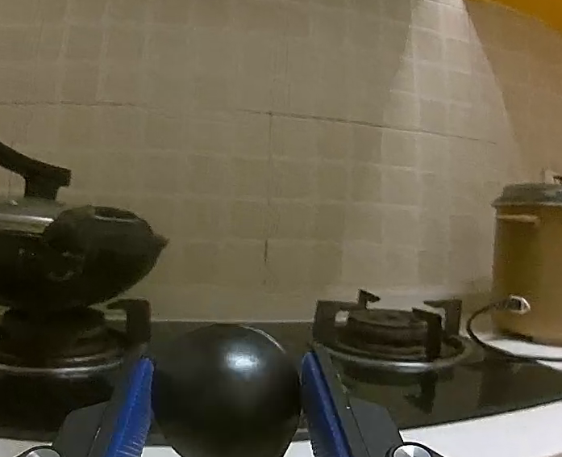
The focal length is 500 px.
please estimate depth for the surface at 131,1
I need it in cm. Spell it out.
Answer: eighty centimetres
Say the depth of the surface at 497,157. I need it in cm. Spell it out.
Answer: one hundred one centimetres
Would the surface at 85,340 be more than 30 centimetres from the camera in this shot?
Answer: yep
